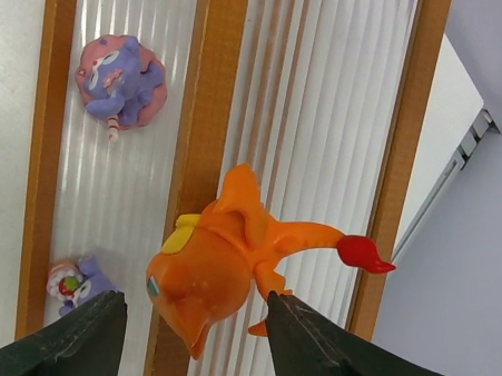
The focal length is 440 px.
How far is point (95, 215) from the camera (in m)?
0.33
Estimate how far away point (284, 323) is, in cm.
11.9
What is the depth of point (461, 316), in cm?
48.3
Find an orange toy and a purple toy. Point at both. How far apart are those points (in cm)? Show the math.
Orange toy: at (233, 244), depth ≈ 16.7 cm
Purple toy: at (77, 282), depth ≈ 30.7 cm
Offset in the image plane ≈ 10.3 cm
Depth offset = 30.7 − 16.7 = 14.0 cm
Straight-line distance = √(offset in the image plane² + depth offset²) = √(10.3² + 14.0²) = 17.4 cm
